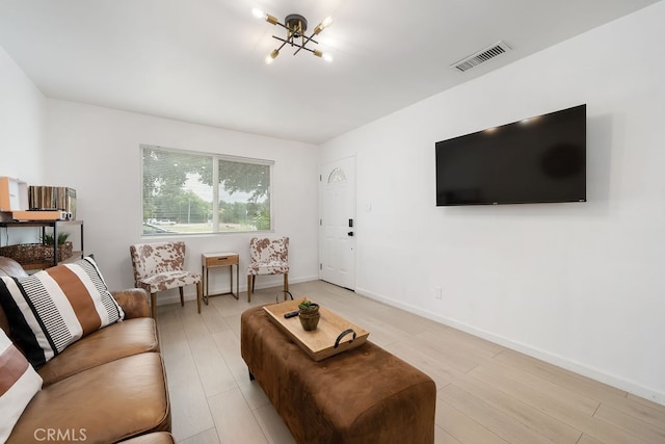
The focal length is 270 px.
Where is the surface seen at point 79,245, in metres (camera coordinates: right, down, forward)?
(-2.94, 0.28, 3.10)

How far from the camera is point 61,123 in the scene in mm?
2986

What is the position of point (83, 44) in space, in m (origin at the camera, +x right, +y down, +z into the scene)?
(-1.89, -1.35, 2.02)

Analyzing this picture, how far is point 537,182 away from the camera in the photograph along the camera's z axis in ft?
6.93

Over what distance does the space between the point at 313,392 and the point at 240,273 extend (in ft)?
10.7

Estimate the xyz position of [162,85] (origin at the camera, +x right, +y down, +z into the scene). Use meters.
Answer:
(-1.69, -1.36, 2.65)

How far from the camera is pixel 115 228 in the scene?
327 cm

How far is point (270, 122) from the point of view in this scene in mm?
3672

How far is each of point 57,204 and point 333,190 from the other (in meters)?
3.26

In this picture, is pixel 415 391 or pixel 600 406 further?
pixel 600 406

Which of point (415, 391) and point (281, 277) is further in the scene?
point (281, 277)

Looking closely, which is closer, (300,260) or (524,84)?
(524,84)

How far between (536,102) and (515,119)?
0.57ft

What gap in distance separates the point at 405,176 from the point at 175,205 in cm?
314

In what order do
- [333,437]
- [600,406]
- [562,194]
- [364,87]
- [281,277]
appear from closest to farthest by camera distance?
[333,437]
[600,406]
[562,194]
[364,87]
[281,277]

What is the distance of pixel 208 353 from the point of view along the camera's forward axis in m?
2.28

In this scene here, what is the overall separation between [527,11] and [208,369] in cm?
335

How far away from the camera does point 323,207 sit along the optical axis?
4.69 meters

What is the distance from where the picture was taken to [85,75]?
2.47 metres

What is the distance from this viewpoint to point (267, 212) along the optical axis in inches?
175

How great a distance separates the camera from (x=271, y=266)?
376 cm

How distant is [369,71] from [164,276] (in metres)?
3.08

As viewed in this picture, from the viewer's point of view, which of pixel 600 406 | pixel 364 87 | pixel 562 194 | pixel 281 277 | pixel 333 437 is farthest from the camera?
pixel 281 277
